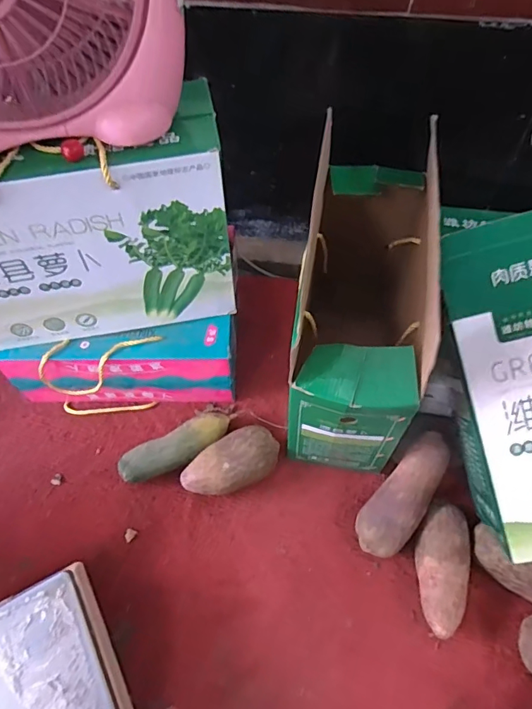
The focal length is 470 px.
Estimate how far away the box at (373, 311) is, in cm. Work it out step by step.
Edges: (332, 108), (306, 462)
Physical size ≈ 49.7 cm
Size in the image = √((332 − 306)² + (462 − 108)²) = 355 px
Depth = focal length × physical size / size in the image = 470 × 49.7 / 355 = 65.8 cm
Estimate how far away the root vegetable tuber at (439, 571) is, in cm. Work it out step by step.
Edges: (442, 504), (442, 640)
Physical size ≈ 17.8 cm
Size in the image = 640 − 504 = 136 px
Depth = focal length × physical size / size in the image = 470 × 17.8 / 136 = 61.5 cm
